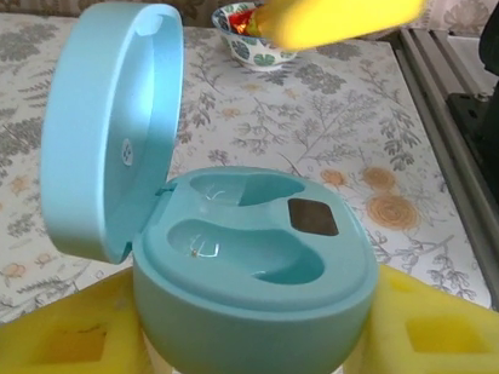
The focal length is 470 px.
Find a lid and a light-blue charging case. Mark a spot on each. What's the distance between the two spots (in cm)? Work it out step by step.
Lid: at (95, 125), depth ≈ 5.5 cm
Light-blue charging case: at (248, 282), depth ≈ 6.3 cm
Gap across the image ≈ 2.8 cm
Depth gap = 6.3 - 5.5 = 0.8 cm
Total distance = √(gap across the image² + depth gap²) = √(2.8² + 0.8²) = 2.9 cm
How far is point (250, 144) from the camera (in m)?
0.433
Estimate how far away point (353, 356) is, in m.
0.076
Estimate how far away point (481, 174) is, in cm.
40.2
